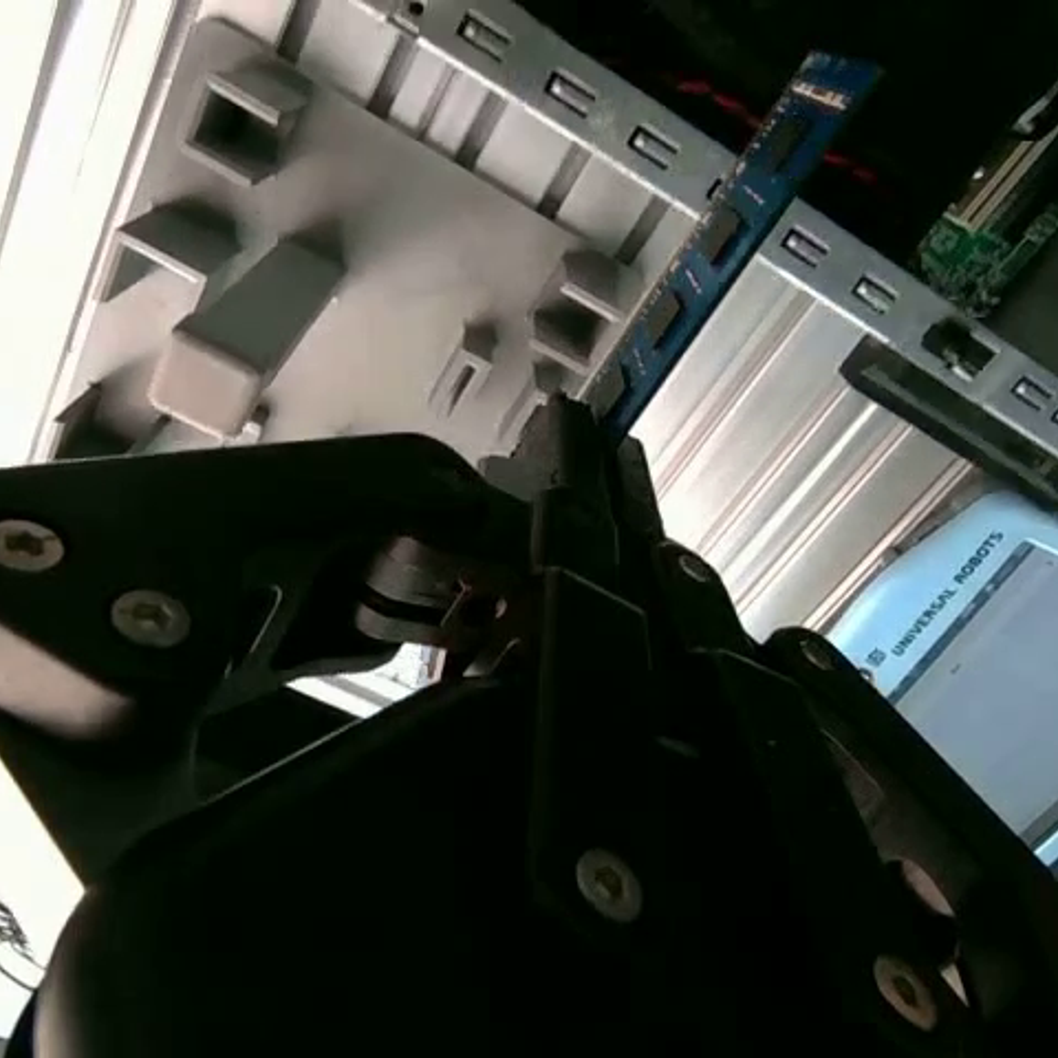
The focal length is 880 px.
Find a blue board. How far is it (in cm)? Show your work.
Location: (829, 87)
Opposite edges: (599, 417), (848, 60)
Apparent span = sqrt((848 - 599)^2 + (417 - 60)^2) = 435 px
Physical span: about 7.3 cm
Depth = focal length * physical span / apparent span = 880 * 7.3 / 435 = 14.8 cm
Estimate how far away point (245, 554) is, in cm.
8.9
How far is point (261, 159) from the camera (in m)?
0.339
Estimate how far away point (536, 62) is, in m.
0.190
